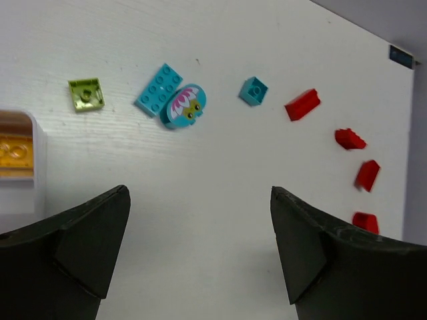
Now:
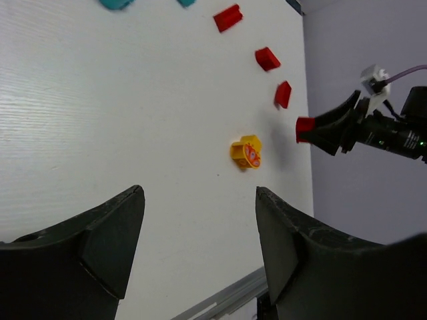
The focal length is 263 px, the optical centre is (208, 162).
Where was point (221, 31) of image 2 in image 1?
[293, 120]
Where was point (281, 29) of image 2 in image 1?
[377, 95]
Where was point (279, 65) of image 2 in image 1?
[364, 145]
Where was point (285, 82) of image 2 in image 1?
[372, 161]
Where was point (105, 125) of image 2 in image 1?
[157, 235]
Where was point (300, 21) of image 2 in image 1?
[410, 76]
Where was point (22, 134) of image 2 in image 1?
hidden
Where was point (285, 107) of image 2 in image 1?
[368, 190]
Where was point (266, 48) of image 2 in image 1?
[348, 129]
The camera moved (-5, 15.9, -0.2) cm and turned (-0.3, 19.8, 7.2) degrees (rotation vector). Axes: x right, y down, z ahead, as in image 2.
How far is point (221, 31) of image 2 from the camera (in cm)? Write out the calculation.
In image 1: (293, 120)
Lens distortion: small
With the camera's turn undone = (293, 120) rotated by (0.3, -19.8, -7.2) degrees = (194, 116)
Shift in y = 116 − 31 = 85 px
Pixels from centre = 116 − 162 = -46 px
Depth = (focal length × move down − pixels from centre × move ahead) ÷ shift = (263 × 15.9 − (-46) × (-0.2)) ÷ 85 = (4181.7 − 9.2) ÷ 85 = 4172.5 ÷ 85 = 49.1 cm
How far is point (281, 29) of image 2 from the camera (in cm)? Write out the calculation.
In image 1: (377, 95)
Lens distortion: small
With the camera's turn undone = (377, 95) rotated by (0.3, -19.8, -7.2) degrees = (261, 90)
Shift in y = 90 − 29 = 61 px
Pixels from centre = 90 − 162 = -72 px
Depth = (focal length × move down − pixels from centre × move ahead) ÷ shift = (263 × 15.9 − (-72) × (-0.2)) ÷ 61 = (4181.7 − 14.4) ÷ 61 = 4167.3 ÷ 61 = 68.3 cm
